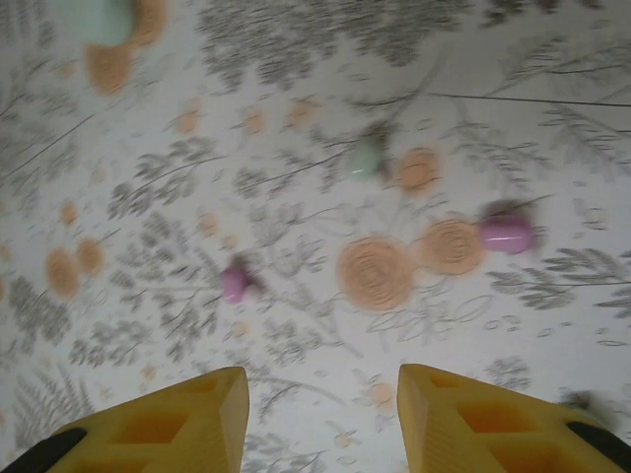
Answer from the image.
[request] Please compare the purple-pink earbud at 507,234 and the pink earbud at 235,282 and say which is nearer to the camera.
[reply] purple-pink earbud
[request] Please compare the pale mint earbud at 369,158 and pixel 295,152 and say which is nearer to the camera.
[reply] pale mint earbud at 369,158
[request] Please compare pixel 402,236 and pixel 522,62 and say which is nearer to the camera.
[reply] pixel 522,62
